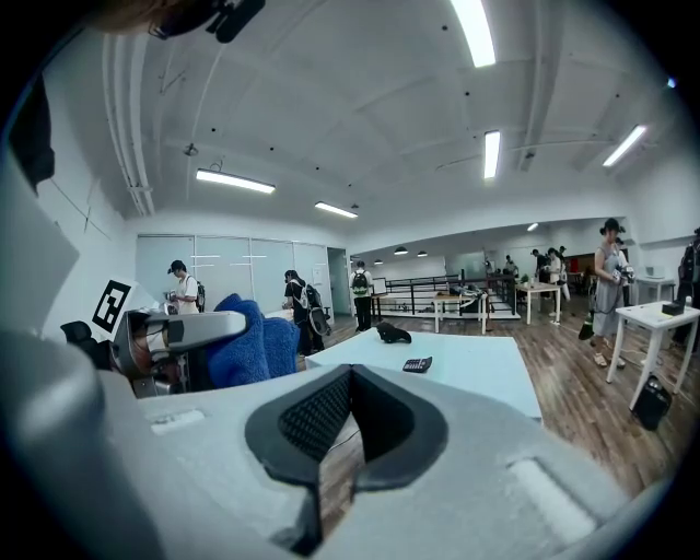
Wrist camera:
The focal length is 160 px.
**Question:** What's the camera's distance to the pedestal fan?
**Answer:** No pedestal fan in this image

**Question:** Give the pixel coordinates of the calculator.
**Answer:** (x=417, y=364)

